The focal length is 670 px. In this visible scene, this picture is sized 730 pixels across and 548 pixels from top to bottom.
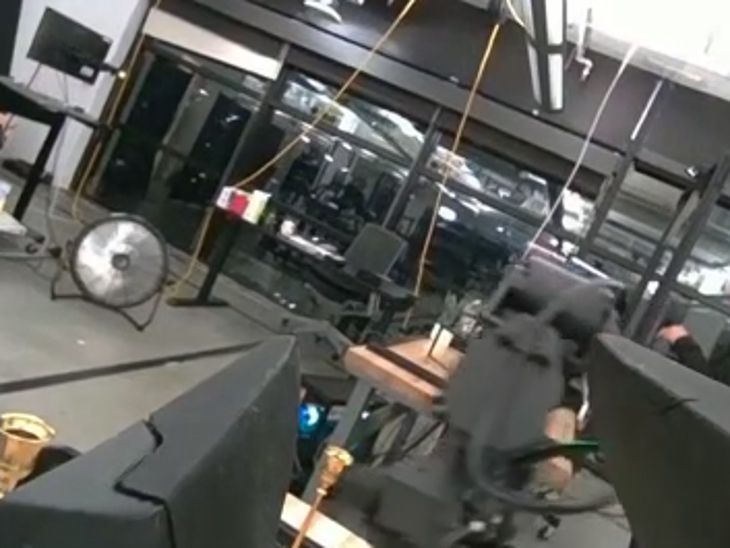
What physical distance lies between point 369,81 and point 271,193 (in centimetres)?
112.8

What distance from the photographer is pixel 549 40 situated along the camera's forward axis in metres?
3.107

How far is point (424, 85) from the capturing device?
4972 millimetres

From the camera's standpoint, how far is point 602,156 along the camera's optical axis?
15.108 feet

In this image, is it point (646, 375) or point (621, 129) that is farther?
point (621, 129)

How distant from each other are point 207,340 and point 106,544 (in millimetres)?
4541

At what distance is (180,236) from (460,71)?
249.9cm

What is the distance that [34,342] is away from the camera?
3288 mm

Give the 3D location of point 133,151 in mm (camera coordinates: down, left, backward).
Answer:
(-991, 1869, -5441)

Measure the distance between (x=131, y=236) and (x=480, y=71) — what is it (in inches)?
106.86

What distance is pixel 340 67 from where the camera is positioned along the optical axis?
512.2 cm

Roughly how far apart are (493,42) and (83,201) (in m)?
3.495

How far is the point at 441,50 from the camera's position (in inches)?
195.10

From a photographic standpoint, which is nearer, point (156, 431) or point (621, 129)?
point (156, 431)

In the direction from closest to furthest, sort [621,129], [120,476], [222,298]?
[120,476], [621,129], [222,298]

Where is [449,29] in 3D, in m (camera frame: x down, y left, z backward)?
(-1.833, -0.639, -4.945)

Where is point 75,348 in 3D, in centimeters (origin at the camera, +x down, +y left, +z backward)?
(37.1, 145.1, -341.1)

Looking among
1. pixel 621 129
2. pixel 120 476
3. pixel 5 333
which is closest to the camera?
pixel 120 476

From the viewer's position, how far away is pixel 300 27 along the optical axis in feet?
17.043

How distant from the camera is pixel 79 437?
2644 millimetres

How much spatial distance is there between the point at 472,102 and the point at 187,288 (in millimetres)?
2582

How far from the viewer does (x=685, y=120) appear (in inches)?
174.08

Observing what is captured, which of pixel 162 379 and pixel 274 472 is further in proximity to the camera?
pixel 162 379
